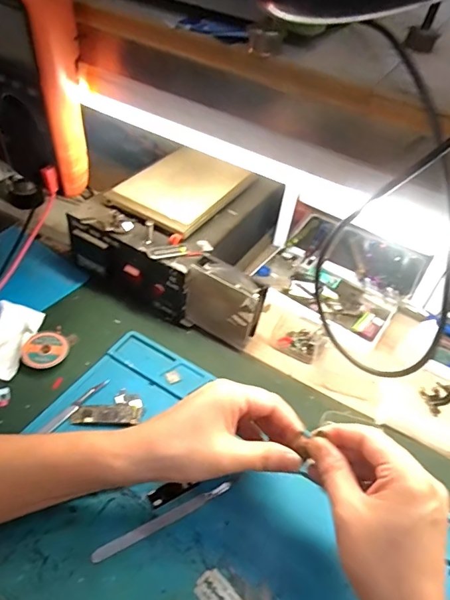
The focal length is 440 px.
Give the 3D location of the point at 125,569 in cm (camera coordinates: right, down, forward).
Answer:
(-7.4, 20.2, 32.7)

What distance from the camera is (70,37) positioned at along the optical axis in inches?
13.44

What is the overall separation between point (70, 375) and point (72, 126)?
0.237 m

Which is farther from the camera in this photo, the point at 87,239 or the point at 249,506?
the point at 87,239

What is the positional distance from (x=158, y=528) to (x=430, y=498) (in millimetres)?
206

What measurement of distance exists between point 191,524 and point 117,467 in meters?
0.095

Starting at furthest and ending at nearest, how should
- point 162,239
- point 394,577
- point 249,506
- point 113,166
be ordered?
point 113,166, point 162,239, point 249,506, point 394,577

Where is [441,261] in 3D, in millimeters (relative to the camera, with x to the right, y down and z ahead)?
(259, -46, 522)

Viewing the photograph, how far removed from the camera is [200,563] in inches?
13.21

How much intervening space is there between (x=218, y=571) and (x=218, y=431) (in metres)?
0.109

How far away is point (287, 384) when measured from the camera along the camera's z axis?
473mm

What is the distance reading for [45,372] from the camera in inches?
17.31

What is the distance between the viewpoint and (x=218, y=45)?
0.301 metres

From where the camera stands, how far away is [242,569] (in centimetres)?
33.5

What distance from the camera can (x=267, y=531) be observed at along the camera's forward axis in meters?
0.355

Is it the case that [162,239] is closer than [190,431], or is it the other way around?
[190,431]

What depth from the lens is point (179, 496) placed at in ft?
1.198

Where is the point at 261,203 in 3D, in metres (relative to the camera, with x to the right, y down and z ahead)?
(0.047, -0.124, 0.558)

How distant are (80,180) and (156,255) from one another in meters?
0.103

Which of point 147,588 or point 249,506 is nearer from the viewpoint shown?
point 147,588

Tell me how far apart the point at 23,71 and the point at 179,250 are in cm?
20.8

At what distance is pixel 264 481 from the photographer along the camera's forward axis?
0.381 m

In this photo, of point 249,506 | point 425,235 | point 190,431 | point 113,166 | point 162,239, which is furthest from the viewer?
point 113,166
